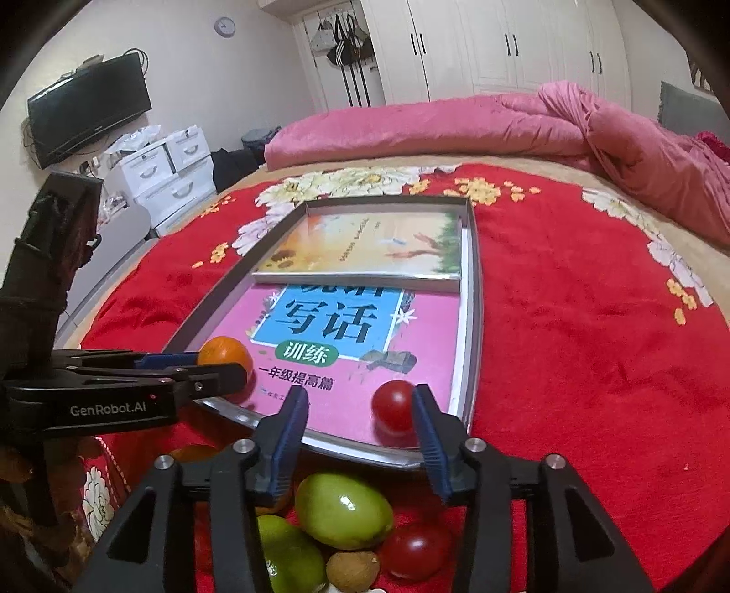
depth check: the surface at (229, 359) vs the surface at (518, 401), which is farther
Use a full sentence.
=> For the surface at (229, 359) versus the surface at (518, 401), the deeper object is the surface at (229, 359).
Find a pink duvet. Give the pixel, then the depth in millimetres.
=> (456, 127), 529 mm
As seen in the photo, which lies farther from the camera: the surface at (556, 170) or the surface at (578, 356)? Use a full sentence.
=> Of the surface at (556, 170) and the surface at (578, 356), the one farther from the camera is the surface at (556, 170).
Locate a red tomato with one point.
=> (395, 405)
